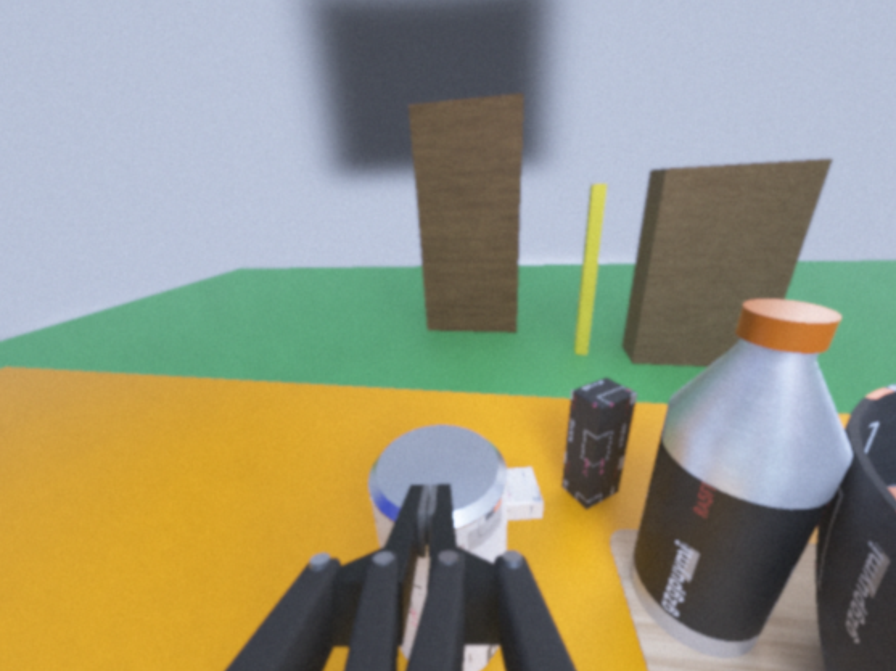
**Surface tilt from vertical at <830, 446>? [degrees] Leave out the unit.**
29

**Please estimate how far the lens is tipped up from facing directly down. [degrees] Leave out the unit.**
67

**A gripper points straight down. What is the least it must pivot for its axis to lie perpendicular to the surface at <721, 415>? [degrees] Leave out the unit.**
61

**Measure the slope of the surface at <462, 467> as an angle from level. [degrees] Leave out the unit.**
0

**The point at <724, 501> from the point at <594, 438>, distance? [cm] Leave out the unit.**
9.9

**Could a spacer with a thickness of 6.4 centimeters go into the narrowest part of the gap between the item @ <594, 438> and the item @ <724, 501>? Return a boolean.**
False

